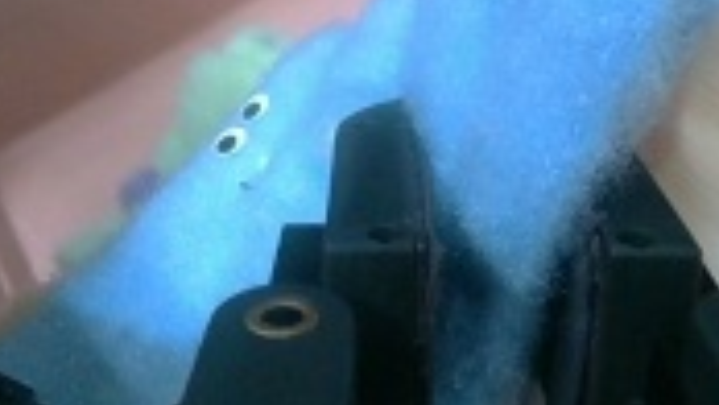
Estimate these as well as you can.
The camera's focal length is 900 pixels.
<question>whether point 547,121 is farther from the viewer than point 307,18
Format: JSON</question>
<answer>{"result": false}</answer>
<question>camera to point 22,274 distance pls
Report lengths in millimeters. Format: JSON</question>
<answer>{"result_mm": 341}</answer>
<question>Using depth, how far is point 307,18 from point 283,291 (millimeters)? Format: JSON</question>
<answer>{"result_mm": 319}</answer>
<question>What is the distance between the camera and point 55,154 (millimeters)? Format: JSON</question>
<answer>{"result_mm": 368}</answer>
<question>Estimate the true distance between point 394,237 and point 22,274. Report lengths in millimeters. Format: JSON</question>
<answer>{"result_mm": 296}</answer>
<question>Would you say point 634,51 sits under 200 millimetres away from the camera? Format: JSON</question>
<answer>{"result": true}</answer>
